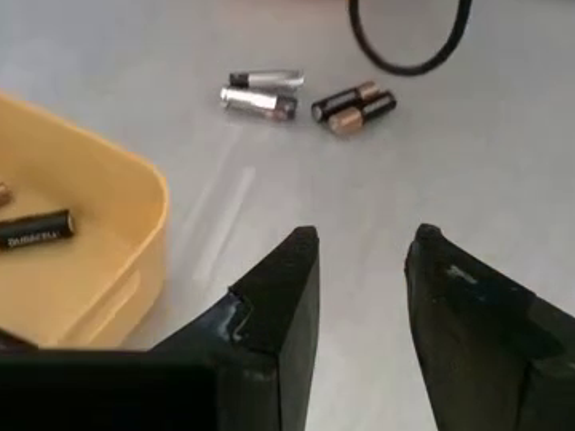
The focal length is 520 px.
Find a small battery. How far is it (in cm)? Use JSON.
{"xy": [273, 107], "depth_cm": 32.4}
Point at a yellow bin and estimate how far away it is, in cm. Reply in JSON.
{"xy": [67, 291], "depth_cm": 23.2}
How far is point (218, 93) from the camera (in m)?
0.35
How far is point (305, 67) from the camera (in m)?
0.37
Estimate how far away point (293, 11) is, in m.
0.43
